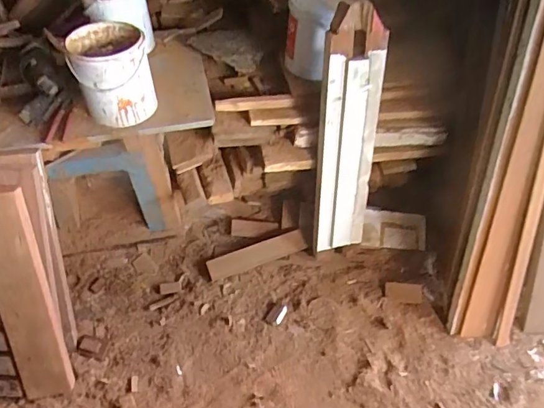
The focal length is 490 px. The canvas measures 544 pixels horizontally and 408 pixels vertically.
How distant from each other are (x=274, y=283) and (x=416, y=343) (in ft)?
1.515

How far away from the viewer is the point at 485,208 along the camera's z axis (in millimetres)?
1282

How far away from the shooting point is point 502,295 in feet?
4.582

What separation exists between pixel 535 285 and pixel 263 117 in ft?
3.163

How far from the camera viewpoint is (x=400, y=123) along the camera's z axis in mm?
1398

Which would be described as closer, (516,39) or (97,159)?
(516,39)

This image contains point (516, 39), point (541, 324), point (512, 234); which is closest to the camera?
point (516, 39)

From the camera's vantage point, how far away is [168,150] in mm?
1373

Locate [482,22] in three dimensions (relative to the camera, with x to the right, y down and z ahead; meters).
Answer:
(0.679, -0.585, 1.568)

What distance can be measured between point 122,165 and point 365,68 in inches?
28.14

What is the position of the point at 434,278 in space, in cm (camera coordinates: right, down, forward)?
(50.9, 23.2, 151.5)

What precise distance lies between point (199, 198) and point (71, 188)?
0.360m

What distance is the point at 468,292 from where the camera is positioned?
1.382 metres

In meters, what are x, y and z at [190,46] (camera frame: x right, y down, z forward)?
(-0.235, -0.455, 1.403)

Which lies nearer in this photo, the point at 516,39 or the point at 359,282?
the point at 516,39

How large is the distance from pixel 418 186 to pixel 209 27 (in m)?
0.865

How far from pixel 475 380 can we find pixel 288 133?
876 mm

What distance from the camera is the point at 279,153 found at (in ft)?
4.525

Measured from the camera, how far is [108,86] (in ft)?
3.660

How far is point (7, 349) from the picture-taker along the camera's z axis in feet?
4.010

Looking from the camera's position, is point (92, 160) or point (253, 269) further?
point (253, 269)

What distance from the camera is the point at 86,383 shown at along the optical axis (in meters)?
1.323

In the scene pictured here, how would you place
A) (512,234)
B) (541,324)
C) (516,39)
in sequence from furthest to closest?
1. (541,324)
2. (512,234)
3. (516,39)
